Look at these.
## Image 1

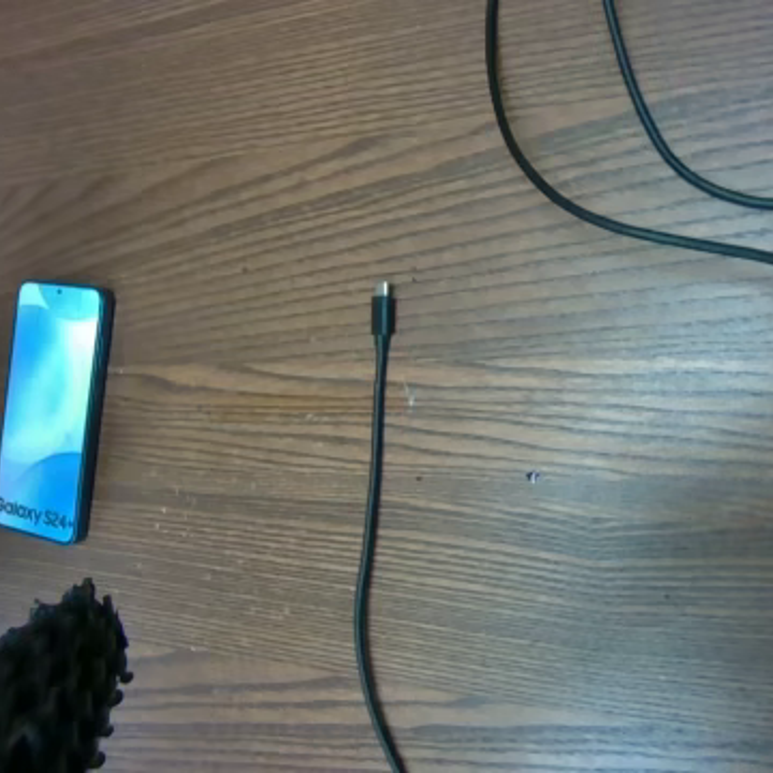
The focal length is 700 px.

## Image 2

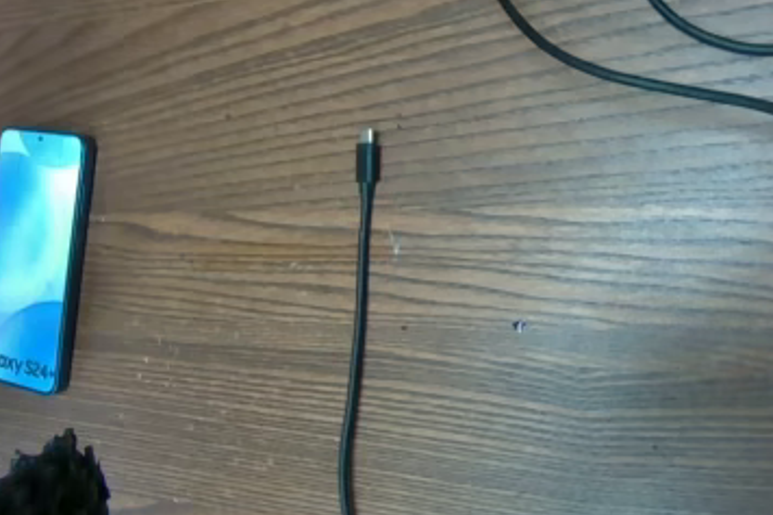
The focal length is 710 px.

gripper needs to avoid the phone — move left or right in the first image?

right

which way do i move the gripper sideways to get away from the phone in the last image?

right

